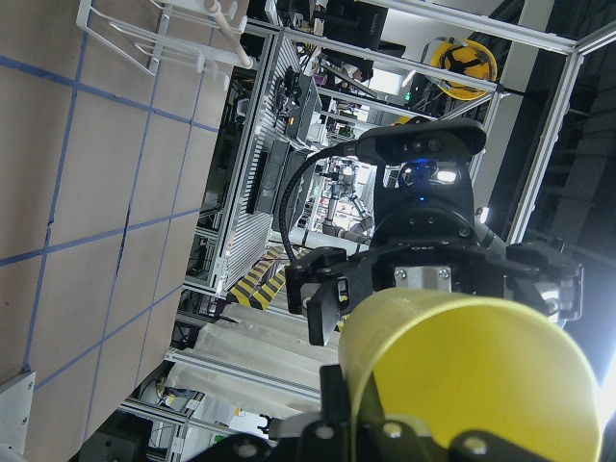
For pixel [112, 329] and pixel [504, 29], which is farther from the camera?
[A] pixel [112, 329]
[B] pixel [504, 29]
[B]

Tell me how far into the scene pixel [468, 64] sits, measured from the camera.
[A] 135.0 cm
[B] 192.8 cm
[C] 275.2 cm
[B]

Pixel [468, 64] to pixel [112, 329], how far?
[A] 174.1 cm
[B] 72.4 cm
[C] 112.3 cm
[A]

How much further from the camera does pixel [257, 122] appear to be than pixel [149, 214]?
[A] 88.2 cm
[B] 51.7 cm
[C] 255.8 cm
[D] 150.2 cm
[A]

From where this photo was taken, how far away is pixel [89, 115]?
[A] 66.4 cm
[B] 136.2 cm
[A]

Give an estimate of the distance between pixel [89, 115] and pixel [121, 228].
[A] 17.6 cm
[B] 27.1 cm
[B]

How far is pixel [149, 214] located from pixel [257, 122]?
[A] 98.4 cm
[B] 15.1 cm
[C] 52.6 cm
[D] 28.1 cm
[A]

